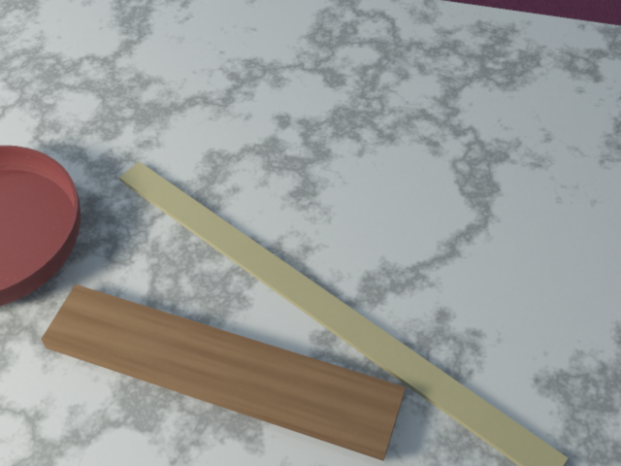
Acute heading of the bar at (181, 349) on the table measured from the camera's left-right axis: 19°
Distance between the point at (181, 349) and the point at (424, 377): 0.119 metres
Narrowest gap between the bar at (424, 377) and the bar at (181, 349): 0.005 metres
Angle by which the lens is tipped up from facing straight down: 37°
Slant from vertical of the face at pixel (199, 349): 90°
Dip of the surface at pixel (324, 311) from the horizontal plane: 0°
